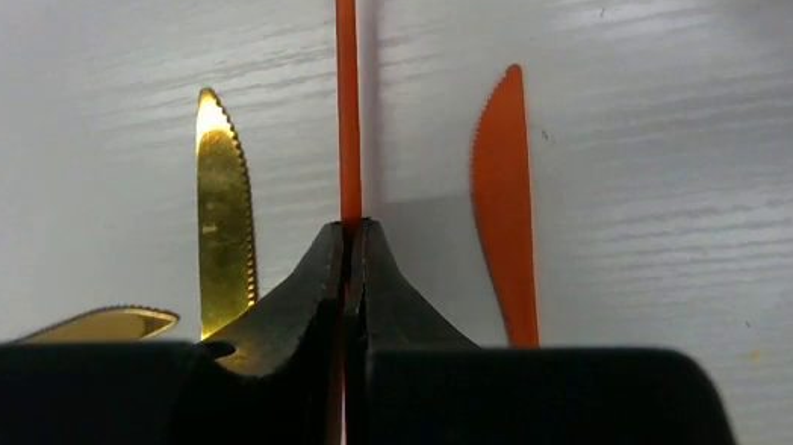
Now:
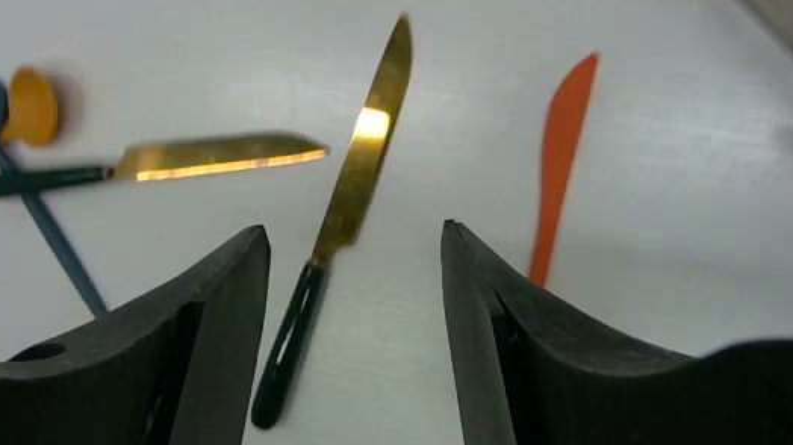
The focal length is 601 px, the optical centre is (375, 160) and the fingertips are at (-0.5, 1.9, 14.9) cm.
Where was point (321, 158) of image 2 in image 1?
[171, 327]
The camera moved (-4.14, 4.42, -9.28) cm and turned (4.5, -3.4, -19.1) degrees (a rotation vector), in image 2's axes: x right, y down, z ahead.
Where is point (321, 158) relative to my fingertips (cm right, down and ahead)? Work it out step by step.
Match in image 1: (171, 327)
Lens distortion: small
With the camera's turn undone = (171, 327) rotated by (-4.5, 3.4, 19.1) degrees = (155, 303)
Disparity in x = 155 - 321 = -166 px
Pixels from centre = 155 - 375 = -220 px
Depth = (focal length × move right - pixels from centre × move ahead) / disparity = (601 × (-4.14) - (-220) × (-9.28)) / (-166) = (-2488.14 - 2041.6) / (-166) = -4529.74 / (-166) = 27.3 cm
Right of the camera = (x - centre x) × depth / focal length = (321 - 375) × 27.3 / 601 = -2.5 cm
Down from the camera = (y - centre y) × depth / focal length = (158 - 160) × 27.3 / 601 = -0.1 cm
From the fingertips = (right, down, depth) - fingertips = (-2.5, -0.1, 27.3) - (-0.5, 1.9, 14.9) = (-2.0, -2.0, 12.4) cm
Between the fingers? no
